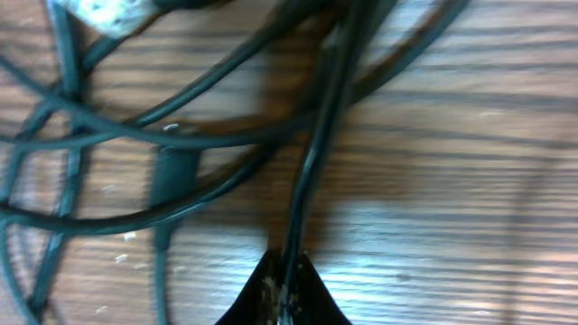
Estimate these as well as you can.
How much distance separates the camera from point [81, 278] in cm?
10.6

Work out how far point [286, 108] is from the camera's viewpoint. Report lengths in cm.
7.7

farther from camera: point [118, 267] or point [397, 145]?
point [118, 267]

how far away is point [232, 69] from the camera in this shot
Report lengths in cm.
7.5

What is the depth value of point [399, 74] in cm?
7.3

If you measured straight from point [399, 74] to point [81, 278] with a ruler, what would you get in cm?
12.6

